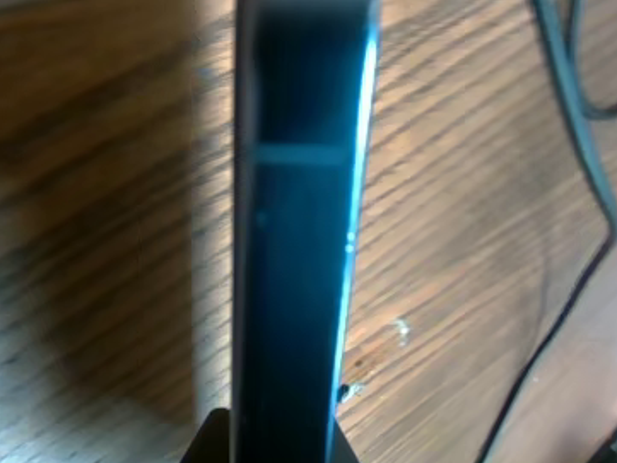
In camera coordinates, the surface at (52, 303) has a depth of 11 cm.
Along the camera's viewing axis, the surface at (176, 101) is 12 cm out.
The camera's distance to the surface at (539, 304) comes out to 30 cm.
